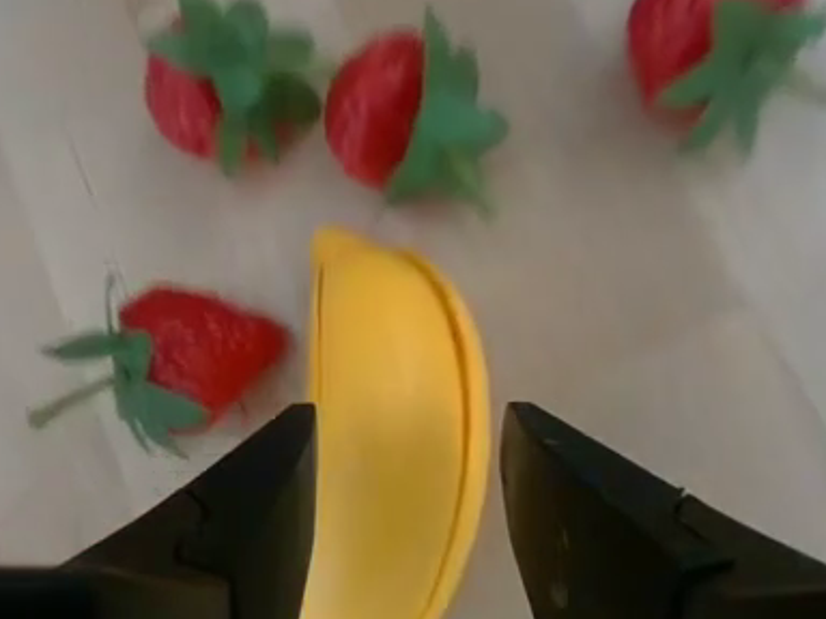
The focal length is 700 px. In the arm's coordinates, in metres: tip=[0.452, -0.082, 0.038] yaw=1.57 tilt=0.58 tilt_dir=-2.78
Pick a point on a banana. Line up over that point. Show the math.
Banana: at (392, 467)
Going straight down, the gripper lands at: (426, 436)
Offset right in the image ≈ -0.006 m
Offset up in the image ≈ -0.006 m
Image right, in the arm's axes = (cos(yaw), sin(yaw)) = (cos(1.57), sin(1.57)) = (0.001, 1.000)
Image up, in the arm's axes = (-sin(yaw), cos(yaw)) = (-1.000, 0.001)
Move = offset right · image right + offset up · image up = -0.006 · (0.001, 1.000) + (-0.006) · (-1.000, 0.001) = (0.006, -0.006) m
Goal = tip + move = (0.452, -0.082) + (0.006, -0.006) = (0.458, -0.088) m
Distance to move = √(0.006² + (-0.006)²) = 0.008 m
Already lined up (within 0.02 m)? 0.008 < 0.02, so yes
